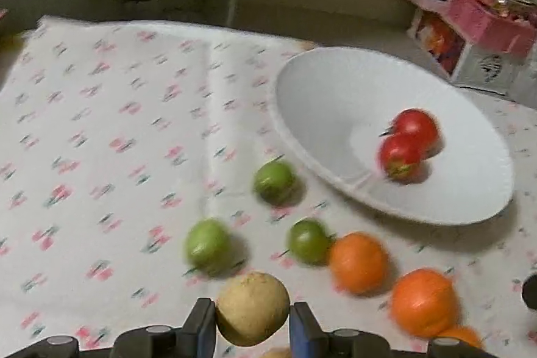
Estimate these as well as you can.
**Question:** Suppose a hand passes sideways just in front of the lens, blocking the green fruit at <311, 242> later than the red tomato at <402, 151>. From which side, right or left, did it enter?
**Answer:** right

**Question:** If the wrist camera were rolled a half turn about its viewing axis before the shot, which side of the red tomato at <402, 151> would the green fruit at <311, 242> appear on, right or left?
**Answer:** right

